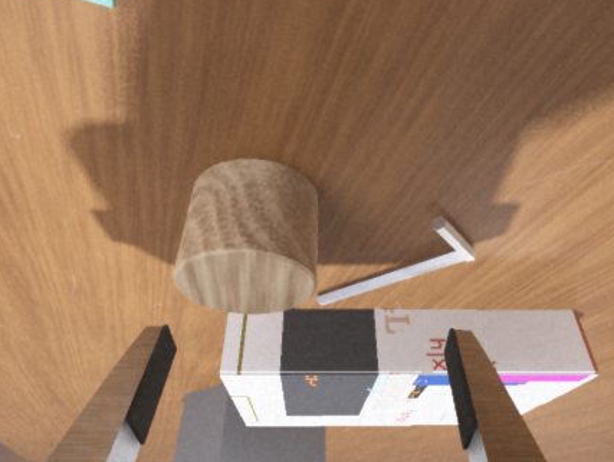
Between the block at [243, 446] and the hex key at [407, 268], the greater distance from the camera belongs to the block.
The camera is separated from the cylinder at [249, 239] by 111 mm.
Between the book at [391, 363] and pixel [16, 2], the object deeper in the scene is the book at [391, 363].
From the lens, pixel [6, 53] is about 100 mm away.
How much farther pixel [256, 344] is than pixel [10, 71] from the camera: 105 mm.
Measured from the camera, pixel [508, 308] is 215 mm away.
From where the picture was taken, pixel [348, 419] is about 285 mm away.
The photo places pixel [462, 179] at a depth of 132 mm.
